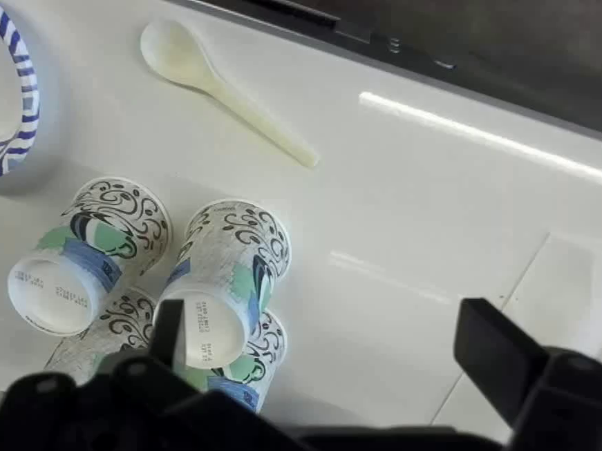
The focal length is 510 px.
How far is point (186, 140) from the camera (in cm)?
37.8
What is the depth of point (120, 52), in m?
0.36
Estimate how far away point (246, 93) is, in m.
0.35
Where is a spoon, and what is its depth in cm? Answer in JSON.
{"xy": [174, 56], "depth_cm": 34.6}
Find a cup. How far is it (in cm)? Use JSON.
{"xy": [106, 242], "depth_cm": 34.0}
